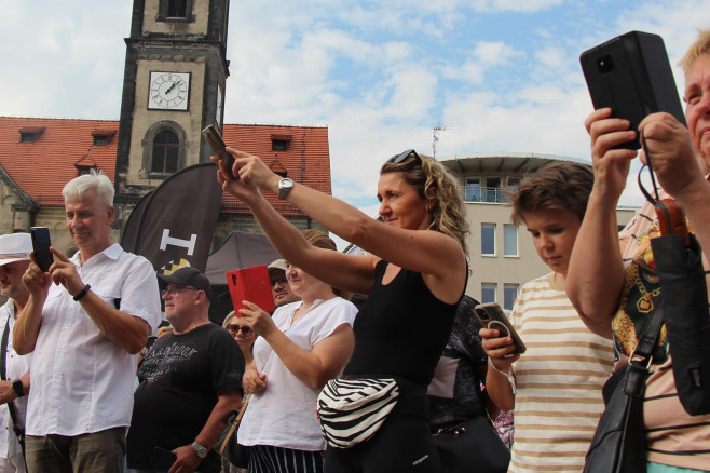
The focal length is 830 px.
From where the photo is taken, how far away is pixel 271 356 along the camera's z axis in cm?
472

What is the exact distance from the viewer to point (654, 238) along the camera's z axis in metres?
1.59

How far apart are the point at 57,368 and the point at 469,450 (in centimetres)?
220

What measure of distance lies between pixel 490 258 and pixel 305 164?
1349cm

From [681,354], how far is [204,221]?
11.9 meters

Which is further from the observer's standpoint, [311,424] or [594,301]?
[311,424]

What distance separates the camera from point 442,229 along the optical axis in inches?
129

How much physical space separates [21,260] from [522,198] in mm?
3609

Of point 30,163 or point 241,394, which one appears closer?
point 241,394

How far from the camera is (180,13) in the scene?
35.4 m

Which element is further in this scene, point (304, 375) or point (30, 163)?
point (30, 163)

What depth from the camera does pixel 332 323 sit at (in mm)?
4640

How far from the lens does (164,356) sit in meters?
5.34

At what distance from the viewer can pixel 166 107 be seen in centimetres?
3428

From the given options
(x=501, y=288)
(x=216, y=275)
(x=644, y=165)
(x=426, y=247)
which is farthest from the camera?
(x=501, y=288)

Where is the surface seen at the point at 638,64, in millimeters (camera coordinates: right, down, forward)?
(563, -343, 1647)

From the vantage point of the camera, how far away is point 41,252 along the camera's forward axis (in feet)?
13.4

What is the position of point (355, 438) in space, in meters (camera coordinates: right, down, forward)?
(0.00, 0.70, 2.91)

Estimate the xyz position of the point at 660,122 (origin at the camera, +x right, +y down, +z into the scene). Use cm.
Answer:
(57, -21, 155)

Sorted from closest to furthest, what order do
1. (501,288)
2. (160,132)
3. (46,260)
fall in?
(46,260) → (160,132) → (501,288)

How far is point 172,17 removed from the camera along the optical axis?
115 feet

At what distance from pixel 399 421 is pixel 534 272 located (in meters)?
44.3

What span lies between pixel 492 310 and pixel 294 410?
5.86 ft
